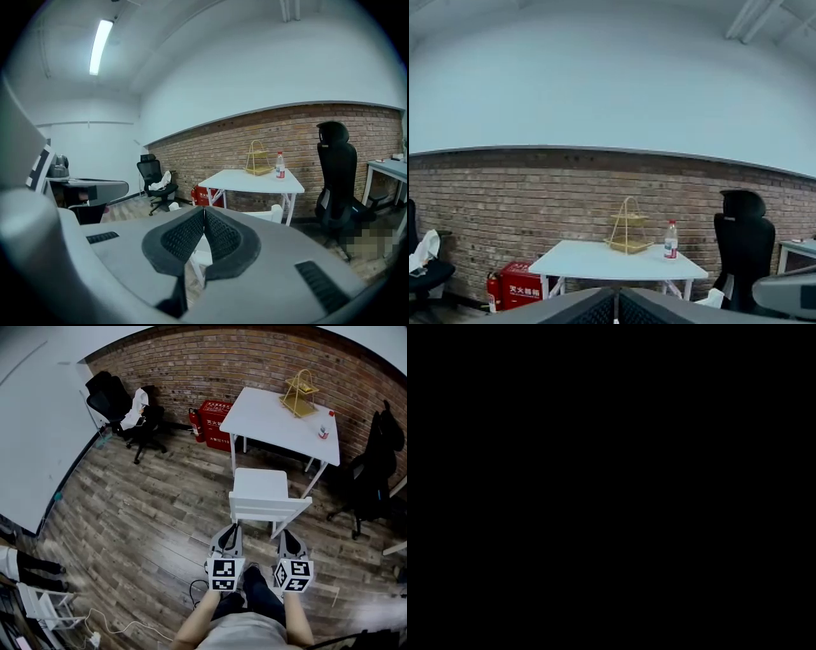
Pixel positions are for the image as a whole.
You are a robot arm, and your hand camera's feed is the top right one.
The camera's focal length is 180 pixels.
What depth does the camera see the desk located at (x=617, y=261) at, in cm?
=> 78.8 cm.
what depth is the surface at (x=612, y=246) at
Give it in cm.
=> 99.9 cm.
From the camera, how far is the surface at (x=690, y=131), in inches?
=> 49.6 in.
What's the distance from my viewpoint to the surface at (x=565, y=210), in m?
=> 1.245 m.
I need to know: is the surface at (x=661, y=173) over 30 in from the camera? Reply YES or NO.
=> YES.
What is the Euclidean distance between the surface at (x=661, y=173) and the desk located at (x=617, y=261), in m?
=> 0.757 m.
